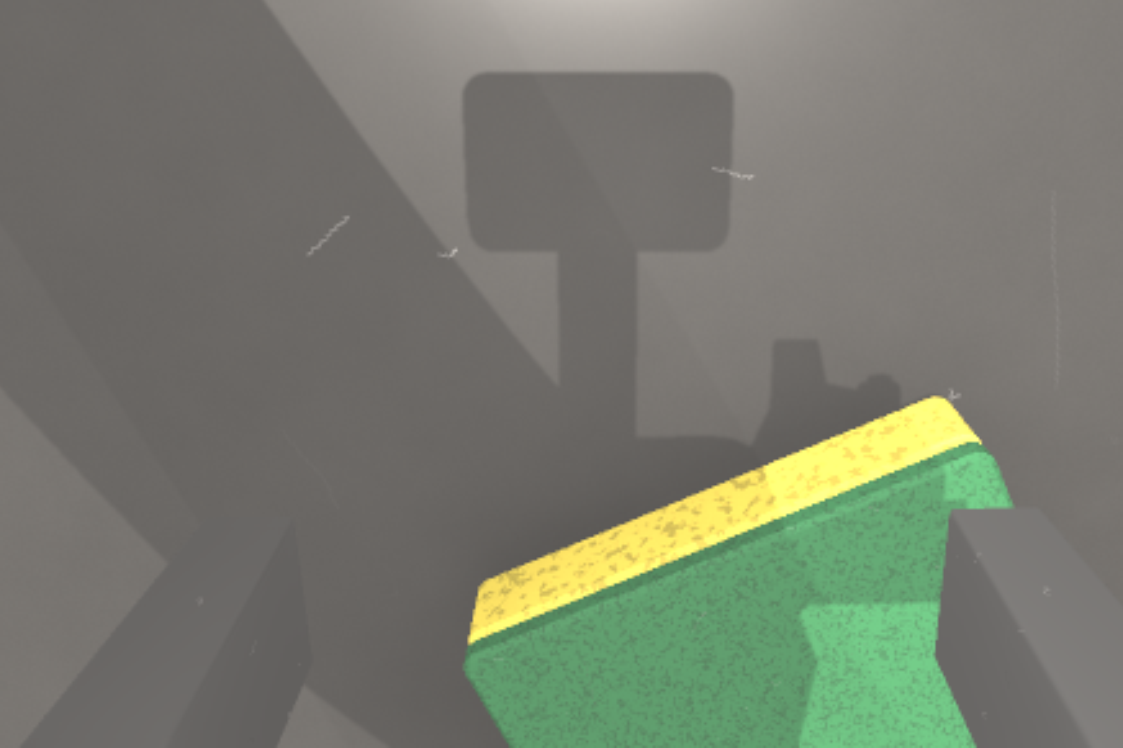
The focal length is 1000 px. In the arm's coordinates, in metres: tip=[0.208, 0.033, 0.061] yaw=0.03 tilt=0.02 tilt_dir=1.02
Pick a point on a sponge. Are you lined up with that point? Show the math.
Sponge: at (749, 607)
Going straight down, the gripper lands at: (610, 279)
Error right in the picture ≈ 0.023 m
Error up in the picture ≈ -0.055 m
Picture right, in the arm's axes = (cos(yaw), sin(yaw)) = (cos(0.03), sin(0.03)) = (1.000, 0.030)
Picture up, in the arm's axes = (-sin(yaw), cos(yaw)) = (-0.030, 1.000)
Move = error right × picture right + error up × picture up = 0.023 × (1.000, 0.030) + (-0.055) × (-0.030, 1.000) = (0.025, -0.054) m
New position = tip + move = (0.208, 0.033) + (0.025, -0.054) = (0.233, -0.021) m
Distance to move = √(0.025² + (-0.054)²) = 0.060 m
Lined up (within 0.02 m)? 0.060 ≥ 0.02, so no
